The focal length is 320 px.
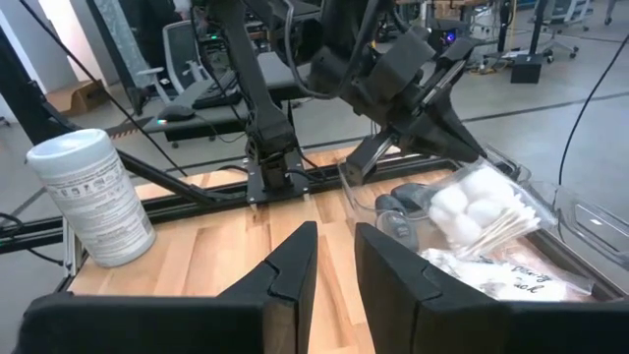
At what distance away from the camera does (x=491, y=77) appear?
401.5 cm

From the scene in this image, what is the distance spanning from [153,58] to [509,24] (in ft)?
15.073

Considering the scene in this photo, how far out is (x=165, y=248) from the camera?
56.6 centimetres

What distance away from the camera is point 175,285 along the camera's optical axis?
486mm

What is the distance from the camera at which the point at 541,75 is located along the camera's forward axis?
382.5 centimetres

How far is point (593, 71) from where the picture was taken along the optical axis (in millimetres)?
3685

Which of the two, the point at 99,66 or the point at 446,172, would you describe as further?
the point at 99,66

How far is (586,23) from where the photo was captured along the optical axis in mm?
5153

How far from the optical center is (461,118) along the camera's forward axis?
3.058 m

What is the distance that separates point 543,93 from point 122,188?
13.183ft

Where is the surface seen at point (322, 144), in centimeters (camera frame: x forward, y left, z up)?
(292.1, -10.2, 31.7)

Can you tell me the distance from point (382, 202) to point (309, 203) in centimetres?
17.2

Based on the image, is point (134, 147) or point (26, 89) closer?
point (26, 89)

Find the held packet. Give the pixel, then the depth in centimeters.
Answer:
[482, 212], 33.6 centimeters

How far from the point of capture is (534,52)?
396.1 centimetres

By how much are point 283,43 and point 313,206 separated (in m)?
0.325

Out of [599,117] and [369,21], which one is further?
[599,117]

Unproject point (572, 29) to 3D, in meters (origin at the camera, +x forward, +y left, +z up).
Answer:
(5.035, -4.168, 2.375)
